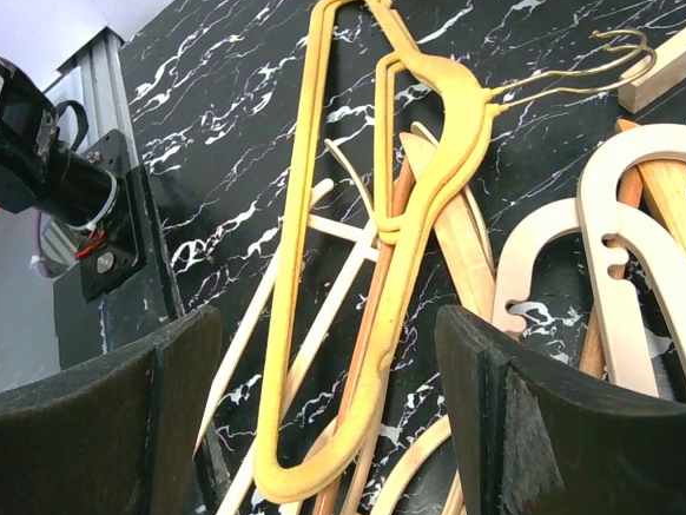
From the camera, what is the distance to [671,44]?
24.2 cm

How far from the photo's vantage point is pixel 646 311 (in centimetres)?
22.0

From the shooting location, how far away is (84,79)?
615 millimetres

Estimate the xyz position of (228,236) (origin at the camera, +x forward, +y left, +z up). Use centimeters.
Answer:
(37.2, 9.1, 1.7)

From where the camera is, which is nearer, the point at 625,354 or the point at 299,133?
the point at 625,354

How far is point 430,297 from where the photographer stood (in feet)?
0.899

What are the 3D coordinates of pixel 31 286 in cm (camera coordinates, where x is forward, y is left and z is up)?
(47.6, 31.9, -3.0)

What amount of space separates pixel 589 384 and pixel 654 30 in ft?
0.958

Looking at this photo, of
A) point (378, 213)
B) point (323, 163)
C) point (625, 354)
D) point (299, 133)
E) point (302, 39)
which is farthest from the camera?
point (302, 39)

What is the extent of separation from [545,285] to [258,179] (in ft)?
0.777

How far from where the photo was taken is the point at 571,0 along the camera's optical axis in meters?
0.311

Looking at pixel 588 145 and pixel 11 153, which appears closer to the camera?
pixel 588 145

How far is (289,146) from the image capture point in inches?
14.97

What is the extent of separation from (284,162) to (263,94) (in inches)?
3.52

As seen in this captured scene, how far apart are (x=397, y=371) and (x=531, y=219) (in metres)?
0.112

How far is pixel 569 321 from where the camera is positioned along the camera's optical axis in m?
0.234

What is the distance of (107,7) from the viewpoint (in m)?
0.609

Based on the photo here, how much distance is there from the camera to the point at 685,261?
19.2 cm

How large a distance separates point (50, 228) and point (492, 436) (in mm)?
537

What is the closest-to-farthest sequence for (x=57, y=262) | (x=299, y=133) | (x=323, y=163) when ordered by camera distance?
(x=299, y=133), (x=323, y=163), (x=57, y=262)

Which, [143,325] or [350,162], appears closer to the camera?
[350,162]

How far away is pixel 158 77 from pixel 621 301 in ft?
1.690

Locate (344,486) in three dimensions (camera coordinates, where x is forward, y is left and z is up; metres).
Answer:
(0.254, -0.001, -0.126)
